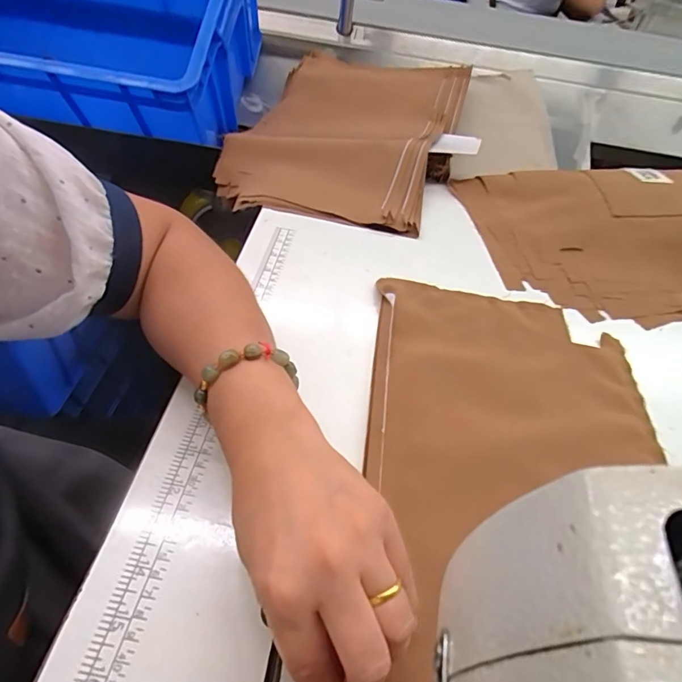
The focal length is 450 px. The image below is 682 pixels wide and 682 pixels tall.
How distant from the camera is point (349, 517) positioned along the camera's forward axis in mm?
213

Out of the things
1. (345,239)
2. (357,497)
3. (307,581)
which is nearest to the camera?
(307,581)

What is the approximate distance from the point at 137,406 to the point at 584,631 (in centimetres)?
93.7

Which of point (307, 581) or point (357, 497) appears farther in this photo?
point (357, 497)

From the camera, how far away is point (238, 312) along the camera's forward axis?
31.4cm

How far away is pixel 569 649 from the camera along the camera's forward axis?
2.88 inches

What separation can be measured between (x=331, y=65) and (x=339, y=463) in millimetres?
759

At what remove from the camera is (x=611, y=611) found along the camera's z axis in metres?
0.070

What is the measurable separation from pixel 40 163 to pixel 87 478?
0.285 m

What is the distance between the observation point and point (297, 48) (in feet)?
2.682

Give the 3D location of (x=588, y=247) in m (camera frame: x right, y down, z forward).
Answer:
(0.277, -0.105, 0.502)

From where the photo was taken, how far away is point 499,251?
19.90 inches

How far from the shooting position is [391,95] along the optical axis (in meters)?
0.736

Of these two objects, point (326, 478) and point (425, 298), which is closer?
point (326, 478)

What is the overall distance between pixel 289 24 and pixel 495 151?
44.8 cm

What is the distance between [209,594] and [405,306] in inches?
11.23

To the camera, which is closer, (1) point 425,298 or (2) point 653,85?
(1) point 425,298

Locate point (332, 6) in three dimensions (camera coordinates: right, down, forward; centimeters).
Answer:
(-1.6, -59.8, 80.3)

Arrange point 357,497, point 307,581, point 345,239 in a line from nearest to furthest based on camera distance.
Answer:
point 307,581 → point 357,497 → point 345,239

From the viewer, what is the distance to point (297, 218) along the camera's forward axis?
1.674 ft

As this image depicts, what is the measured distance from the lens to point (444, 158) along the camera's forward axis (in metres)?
0.575

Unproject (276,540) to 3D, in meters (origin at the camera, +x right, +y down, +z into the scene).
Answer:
(-0.030, 0.091, 0.206)

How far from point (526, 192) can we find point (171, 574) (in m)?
0.557
